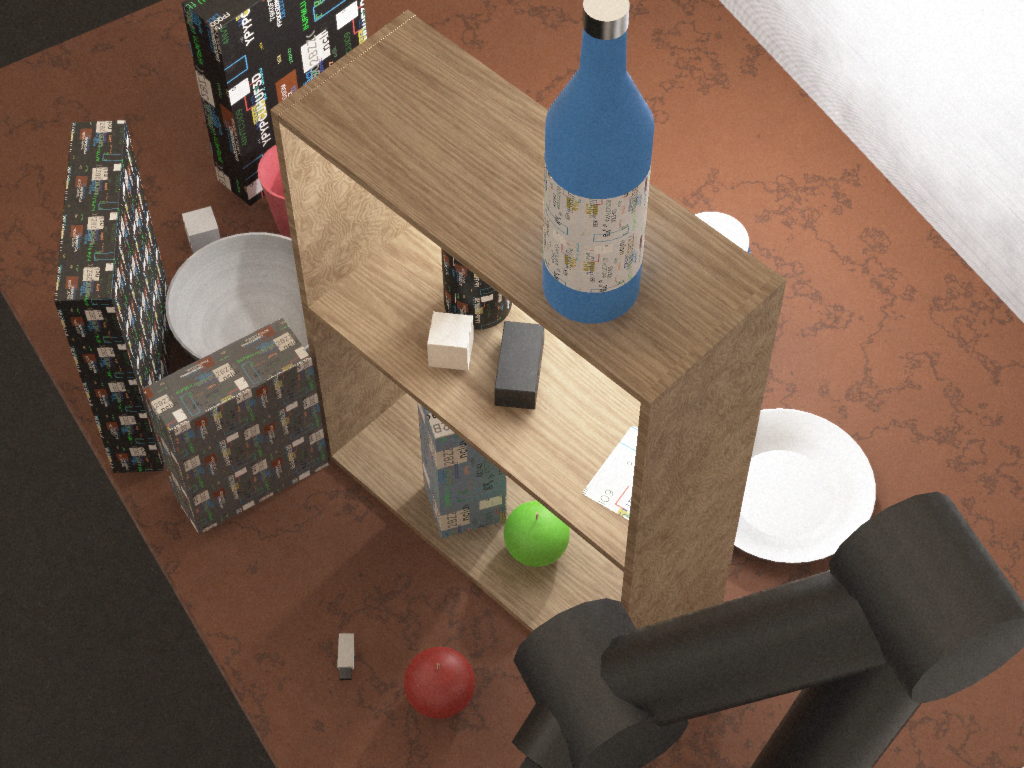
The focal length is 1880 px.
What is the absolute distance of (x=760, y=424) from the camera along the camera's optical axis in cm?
202.5

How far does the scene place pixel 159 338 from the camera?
202.9 cm

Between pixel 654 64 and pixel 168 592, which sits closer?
pixel 654 64

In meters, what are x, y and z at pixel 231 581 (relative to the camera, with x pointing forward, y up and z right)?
(1.941, -0.203, -0.289)

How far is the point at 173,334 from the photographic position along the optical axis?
2114 mm

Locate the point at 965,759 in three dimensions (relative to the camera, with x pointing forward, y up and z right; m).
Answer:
(1.831, -0.365, 0.441)

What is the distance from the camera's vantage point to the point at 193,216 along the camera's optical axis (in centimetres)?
216.4

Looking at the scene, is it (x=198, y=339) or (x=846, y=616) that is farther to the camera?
(x=198, y=339)

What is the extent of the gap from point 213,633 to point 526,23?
90.9cm

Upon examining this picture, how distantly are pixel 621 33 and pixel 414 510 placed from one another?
2.799ft

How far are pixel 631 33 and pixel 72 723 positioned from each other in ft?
4.08

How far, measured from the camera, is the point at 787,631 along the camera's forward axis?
133.2cm

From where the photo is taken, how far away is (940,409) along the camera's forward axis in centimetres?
205.6

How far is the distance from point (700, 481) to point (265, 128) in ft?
2.57

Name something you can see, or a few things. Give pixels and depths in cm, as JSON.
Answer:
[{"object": "box", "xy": [260, 70], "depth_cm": 207.0}]

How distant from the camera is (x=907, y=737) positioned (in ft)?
6.05

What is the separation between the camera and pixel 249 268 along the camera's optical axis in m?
2.13

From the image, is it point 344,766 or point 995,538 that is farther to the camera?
point 995,538
